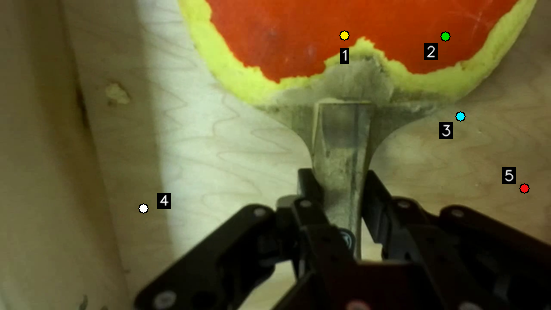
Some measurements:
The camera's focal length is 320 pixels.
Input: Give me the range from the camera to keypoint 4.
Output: 0.212 metres.
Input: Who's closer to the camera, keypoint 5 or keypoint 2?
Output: Keypoint 2.
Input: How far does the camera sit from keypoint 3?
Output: 0.197 metres.
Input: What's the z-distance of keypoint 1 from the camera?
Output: 0.124 metres.
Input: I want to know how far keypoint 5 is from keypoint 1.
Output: 0.188 metres.
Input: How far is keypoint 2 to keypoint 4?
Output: 0.197 metres.
